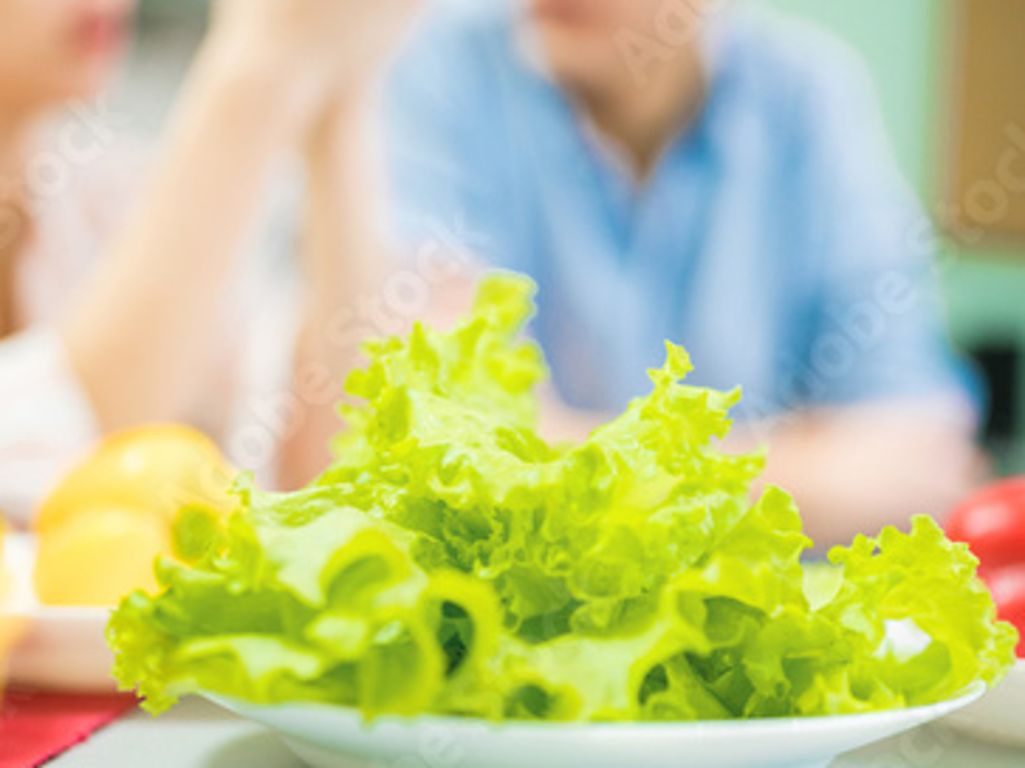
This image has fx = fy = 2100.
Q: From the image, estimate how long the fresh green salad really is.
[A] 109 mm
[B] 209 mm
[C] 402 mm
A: [B] 209 mm
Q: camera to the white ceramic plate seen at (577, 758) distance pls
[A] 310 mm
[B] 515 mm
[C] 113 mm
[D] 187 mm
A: [B] 515 mm
